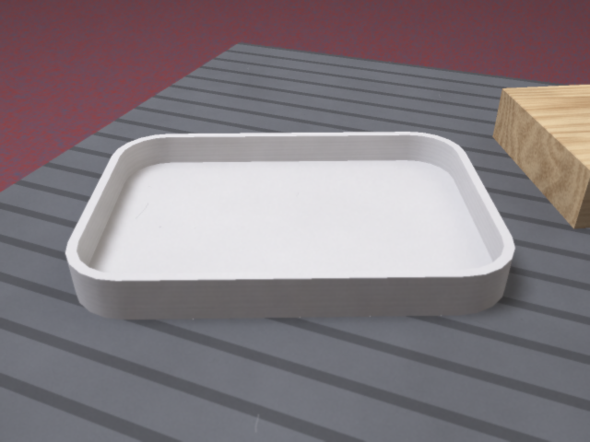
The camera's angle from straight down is 56°.
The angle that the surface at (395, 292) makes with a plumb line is 0°.
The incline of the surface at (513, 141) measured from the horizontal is 90°.
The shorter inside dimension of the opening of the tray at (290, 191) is 5 in.
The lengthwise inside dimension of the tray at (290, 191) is 7 in.
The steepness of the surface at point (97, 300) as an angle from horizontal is 90°.
